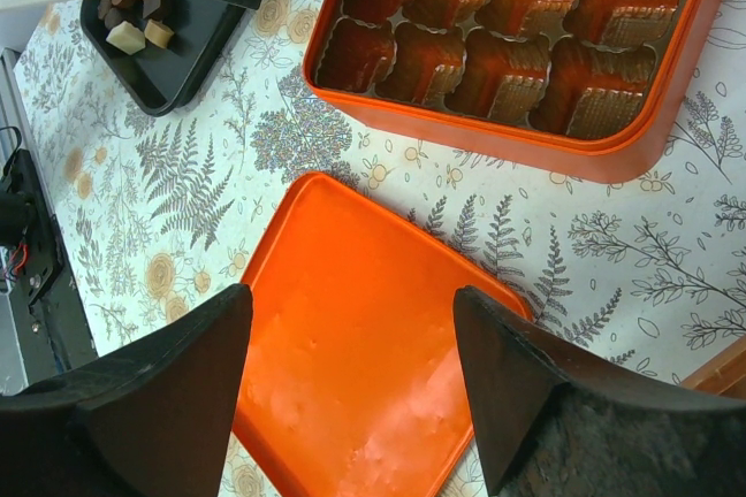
You're trying to reach the black tray at x=161, y=74. Move left or right?
Options: right | left
left

How close are the fingertips to the orange box at x=629, y=21, distance-wise?
Options: 10 cm | 7 cm | 21 cm | 15 cm
21 cm

Does the end effector need a leftward or rightward shift to align with the chocolate at x=158, y=1?
Options: left | right
left

